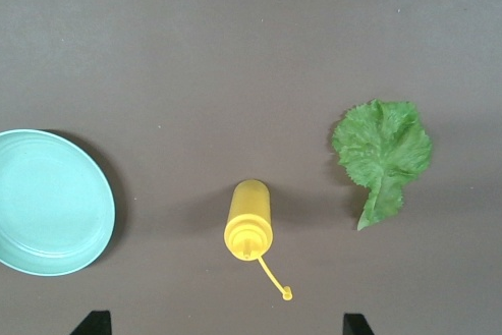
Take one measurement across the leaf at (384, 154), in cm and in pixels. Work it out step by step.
Actual span ≈ 14.0 cm
Edges: (369, 103), (401, 206)
Span in the image = √((401 - 369)² + (206 - 103)²) = 108 px
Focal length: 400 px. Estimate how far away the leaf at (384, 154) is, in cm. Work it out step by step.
Distance from the camera = focal length · actual span / span in the image = 400 · 14.0 / 108 = 51.9 cm
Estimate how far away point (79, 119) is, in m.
0.492
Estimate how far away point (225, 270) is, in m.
0.547
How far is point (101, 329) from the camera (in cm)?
14.0
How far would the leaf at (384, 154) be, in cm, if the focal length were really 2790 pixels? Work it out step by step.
Distance from the camera = focal length · actual span / span in the image = 2790 · 14.0 / 108 = 361.7 cm
